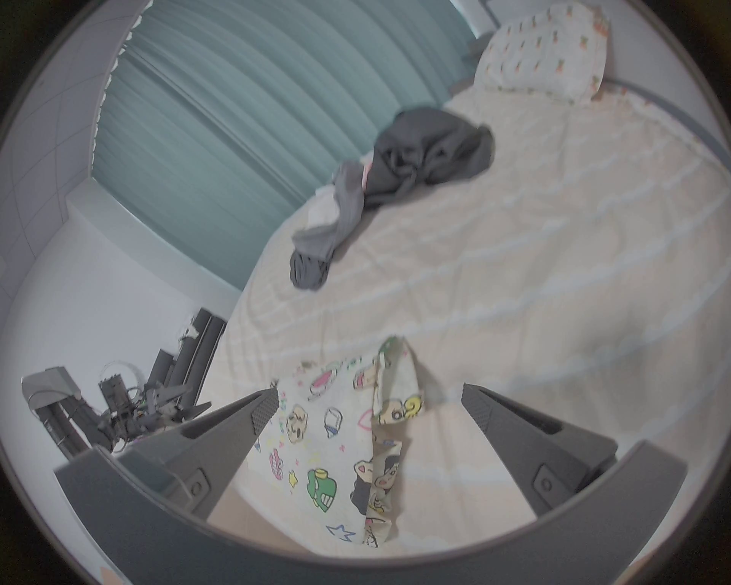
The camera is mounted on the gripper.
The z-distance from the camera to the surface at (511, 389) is 13 centimeters.
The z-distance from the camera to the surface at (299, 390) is 24 centimeters.
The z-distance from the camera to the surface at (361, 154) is 118 centimeters.
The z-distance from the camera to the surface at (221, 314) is 205 centimeters.
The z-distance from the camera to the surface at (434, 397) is 18 centimeters.
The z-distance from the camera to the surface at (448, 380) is 18 centimeters.
